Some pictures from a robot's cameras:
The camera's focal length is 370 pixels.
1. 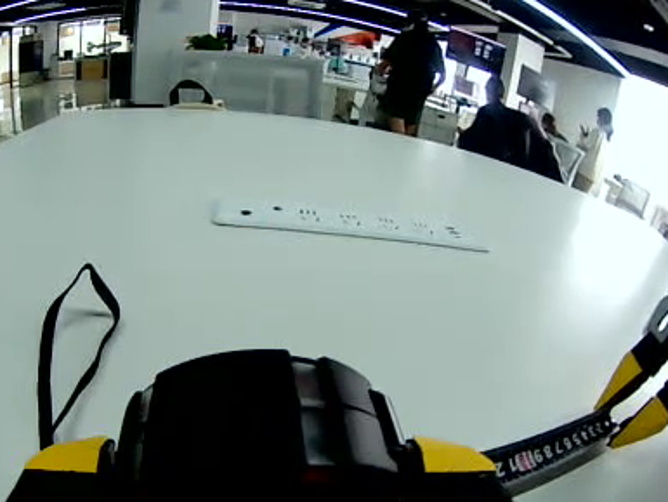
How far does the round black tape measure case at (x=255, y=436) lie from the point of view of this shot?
About 69 mm
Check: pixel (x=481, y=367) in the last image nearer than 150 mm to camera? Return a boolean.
False
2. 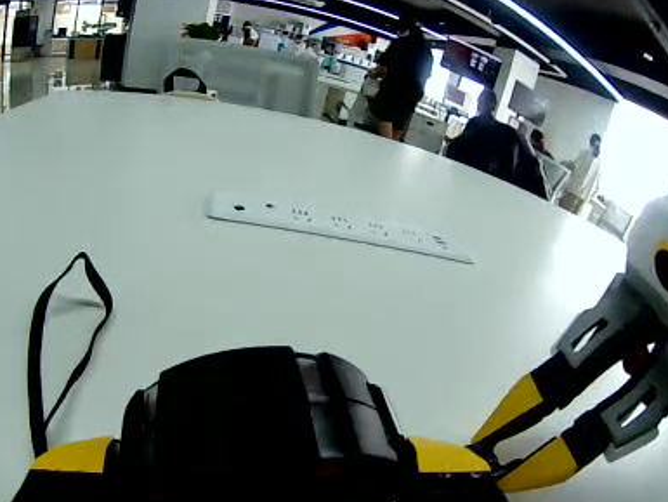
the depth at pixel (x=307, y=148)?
About 607 mm
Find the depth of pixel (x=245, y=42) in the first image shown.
About 5055 mm
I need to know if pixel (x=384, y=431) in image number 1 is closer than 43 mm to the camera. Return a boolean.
False
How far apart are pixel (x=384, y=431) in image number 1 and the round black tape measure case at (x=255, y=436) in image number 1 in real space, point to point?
About 37 mm
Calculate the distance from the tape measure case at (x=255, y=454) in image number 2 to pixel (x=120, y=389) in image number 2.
About 117 mm
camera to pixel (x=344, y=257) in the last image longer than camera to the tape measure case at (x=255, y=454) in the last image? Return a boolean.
True
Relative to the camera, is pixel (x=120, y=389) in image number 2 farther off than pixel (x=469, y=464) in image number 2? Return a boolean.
True
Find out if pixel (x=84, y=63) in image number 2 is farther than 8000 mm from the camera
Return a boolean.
False
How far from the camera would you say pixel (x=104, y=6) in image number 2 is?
About 3965 mm
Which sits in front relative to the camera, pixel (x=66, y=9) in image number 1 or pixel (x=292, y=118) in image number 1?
Pixel (x=292, y=118) in image number 1
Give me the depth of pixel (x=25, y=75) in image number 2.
About 3412 mm
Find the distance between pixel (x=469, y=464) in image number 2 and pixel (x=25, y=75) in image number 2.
About 6124 mm
